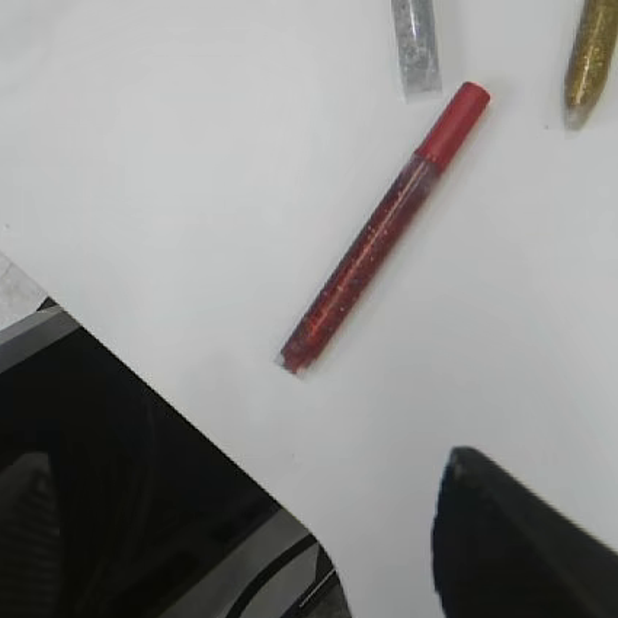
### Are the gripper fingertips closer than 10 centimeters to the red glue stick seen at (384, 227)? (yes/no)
No

